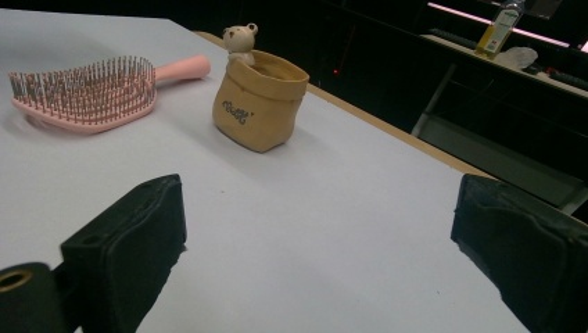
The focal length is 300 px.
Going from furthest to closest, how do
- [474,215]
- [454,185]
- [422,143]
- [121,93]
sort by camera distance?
[422,143]
[454,185]
[121,93]
[474,215]

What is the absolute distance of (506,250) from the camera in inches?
2.77

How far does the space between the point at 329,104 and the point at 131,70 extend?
27.6 cm

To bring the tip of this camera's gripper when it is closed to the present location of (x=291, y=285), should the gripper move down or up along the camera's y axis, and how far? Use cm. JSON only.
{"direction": "down", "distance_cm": 6.6}

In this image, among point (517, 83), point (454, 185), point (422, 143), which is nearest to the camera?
point (454, 185)

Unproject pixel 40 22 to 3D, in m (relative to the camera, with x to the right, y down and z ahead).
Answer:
(-0.350, -0.199, 0.415)

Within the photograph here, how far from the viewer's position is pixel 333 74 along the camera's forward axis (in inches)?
79.63

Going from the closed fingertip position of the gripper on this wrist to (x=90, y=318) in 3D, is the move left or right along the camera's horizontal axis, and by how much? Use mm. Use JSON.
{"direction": "left", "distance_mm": 48}

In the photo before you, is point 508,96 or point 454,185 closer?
point 454,185

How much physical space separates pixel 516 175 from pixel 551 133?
23.1 cm

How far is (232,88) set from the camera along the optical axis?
0.28 metres

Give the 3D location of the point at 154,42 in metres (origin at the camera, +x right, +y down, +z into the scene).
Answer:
(-0.224, -0.201, 0.485)

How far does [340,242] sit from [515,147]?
5.216 ft

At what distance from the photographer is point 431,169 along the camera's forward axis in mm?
378

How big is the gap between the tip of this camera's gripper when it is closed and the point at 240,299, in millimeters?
96

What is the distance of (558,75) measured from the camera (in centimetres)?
117.5

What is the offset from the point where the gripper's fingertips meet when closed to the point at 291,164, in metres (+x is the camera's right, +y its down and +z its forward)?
(-0.010, -0.009, 0.185)

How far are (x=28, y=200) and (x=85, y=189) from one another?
0.096 feet

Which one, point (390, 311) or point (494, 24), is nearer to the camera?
point (390, 311)

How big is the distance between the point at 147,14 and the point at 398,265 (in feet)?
4.60

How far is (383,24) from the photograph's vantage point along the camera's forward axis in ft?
3.42

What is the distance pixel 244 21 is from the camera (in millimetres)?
1416

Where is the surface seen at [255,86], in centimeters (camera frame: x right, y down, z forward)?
(-3.3, -6.9, 26.2)

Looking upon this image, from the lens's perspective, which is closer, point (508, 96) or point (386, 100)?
point (508, 96)

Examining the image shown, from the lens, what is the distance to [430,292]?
21.1 cm

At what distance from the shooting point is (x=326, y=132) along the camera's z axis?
38.3cm

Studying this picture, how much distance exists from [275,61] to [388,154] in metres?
0.18
